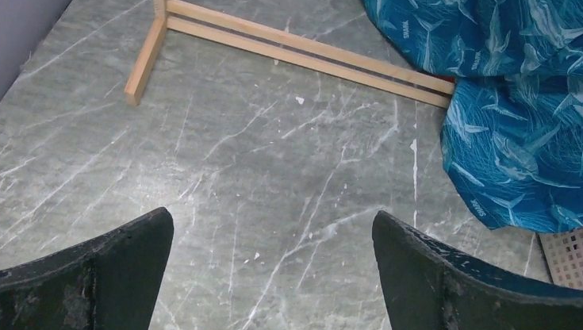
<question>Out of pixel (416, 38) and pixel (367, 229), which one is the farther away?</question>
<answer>pixel (416, 38)</answer>
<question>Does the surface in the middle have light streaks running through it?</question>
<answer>Yes, it does.</answer>
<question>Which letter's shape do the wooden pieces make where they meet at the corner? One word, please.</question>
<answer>L</answer>
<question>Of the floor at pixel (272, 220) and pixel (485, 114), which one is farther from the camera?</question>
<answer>pixel (485, 114)</answer>
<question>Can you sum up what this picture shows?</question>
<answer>Two dark gripper fingers reach over a grey marbled surface with pale wooden strips and crinkled blue patterned material near the top.</answer>
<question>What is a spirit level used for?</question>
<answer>It is used to check whether a surface is perfectly horizontal or vertical.</answer>
